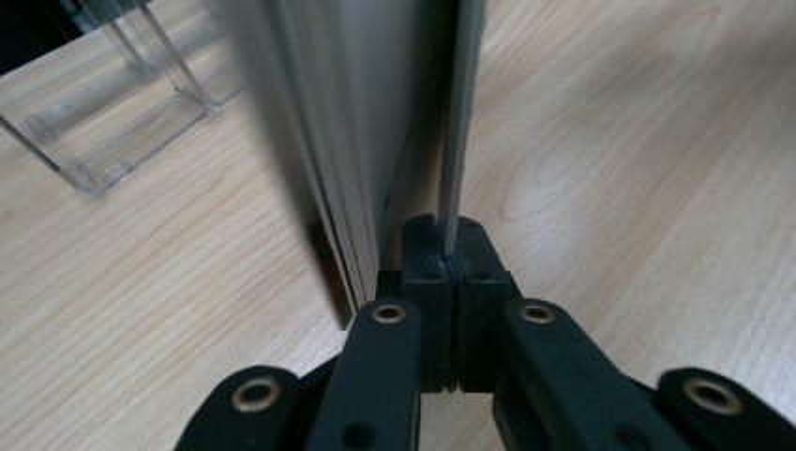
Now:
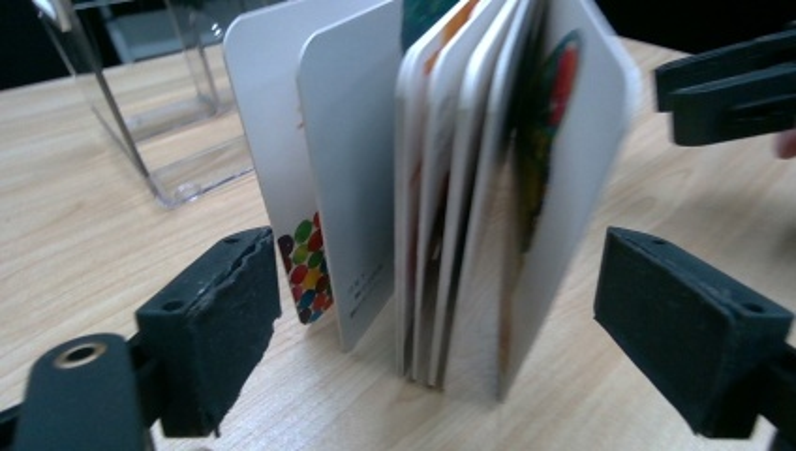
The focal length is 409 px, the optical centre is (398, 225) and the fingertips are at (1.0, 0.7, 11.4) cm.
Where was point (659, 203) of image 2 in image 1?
[679, 59]
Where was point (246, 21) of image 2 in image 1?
out of view
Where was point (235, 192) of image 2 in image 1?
[169, 161]
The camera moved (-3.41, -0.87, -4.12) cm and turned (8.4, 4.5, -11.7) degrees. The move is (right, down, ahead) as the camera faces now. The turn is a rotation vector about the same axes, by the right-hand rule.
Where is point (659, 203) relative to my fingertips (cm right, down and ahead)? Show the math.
Same point in image 1: (679, 59)
Lens distortion: small
Corrected for the turn = (679, 59) rotated by (-8.4, -4.5, 11.7) degrees = (644, 182)
Disparity in y = 182 - 203 = -21 px
Pixels from centre = 182 - 225 = -43 px
Depth = (focal length * move down - pixels from centre * move ahead) / disparity = (409 * (-0.87) - (-43) * (-4.12)) / (-21) = (-355.83 - 177.16) / (-21) = -532.99 / (-21) = 25.4 cm
Right of the camera ~ 16.4 cm
Down from the camera ~ -1.4 cm
From the fingertips = (right, down, depth) - fingertips = (16.4, -1.4, 25.4) - (1.0, 0.7, 11.4) = (15.4, -2.1, 14.0) cm
If I closed now, would that point be between the fingertips? no
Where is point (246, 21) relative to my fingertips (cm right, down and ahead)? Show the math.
Same point in image 1: out of view, so can't triangulate
Depth by eye ~ 12.2 cm
Right of the camera = (x - centre x) * depth / focal length = (246 - 398) * 12.2 / 409 = -4.5 cm
Down from the camera = (y - centre y) * depth / focal length = (21 - 225) * 12.2 / 409 = -6.1 cm
From the fingertips = (right, down, depth) - fingertips = (-4.5, -6.1, 12.2) - (1.0, 0.7, 11.4) = (-5.5, -6.8, 0.8) cm
If I closed now, would that point be between the fingertips? no
